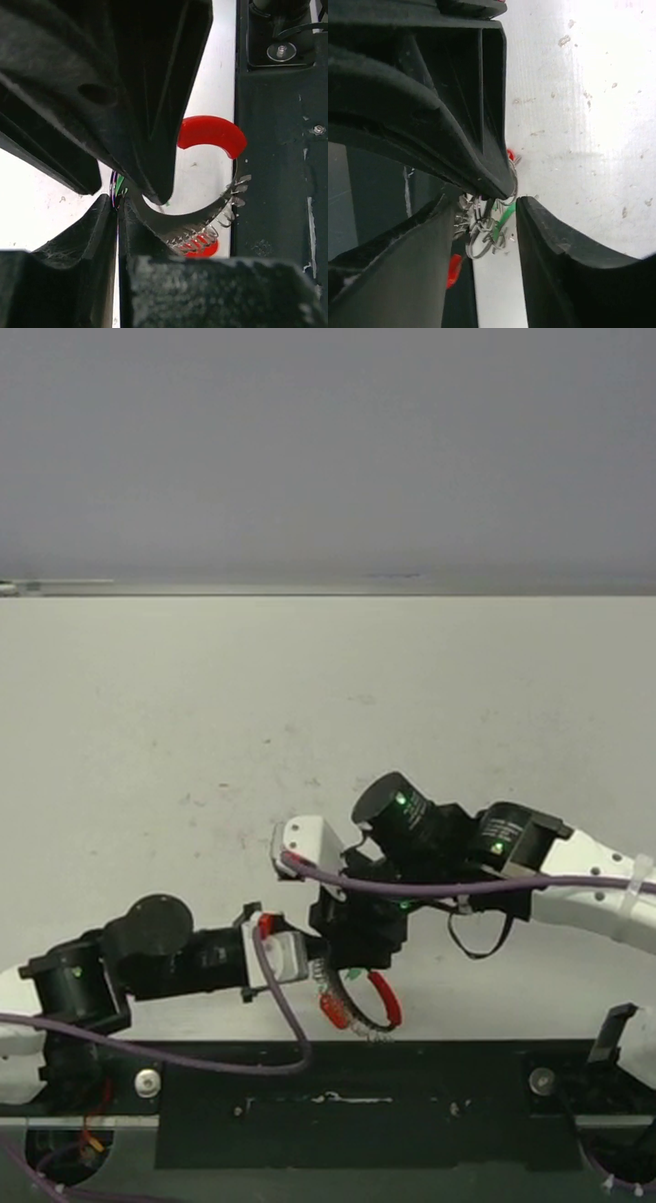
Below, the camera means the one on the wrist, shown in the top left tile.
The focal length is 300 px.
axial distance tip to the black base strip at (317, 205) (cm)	6.0
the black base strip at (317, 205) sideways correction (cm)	right by 17.5
